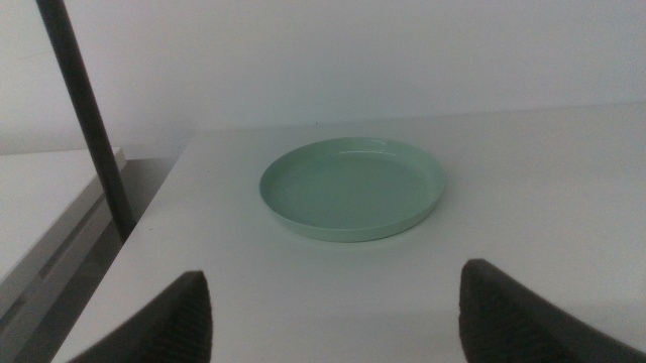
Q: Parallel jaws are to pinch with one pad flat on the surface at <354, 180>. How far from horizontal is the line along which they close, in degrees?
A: 90°
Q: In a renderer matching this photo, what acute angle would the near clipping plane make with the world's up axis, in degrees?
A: 29°
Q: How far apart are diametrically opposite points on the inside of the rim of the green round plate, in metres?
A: 0.18m
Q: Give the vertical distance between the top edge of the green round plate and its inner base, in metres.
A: 0.02m
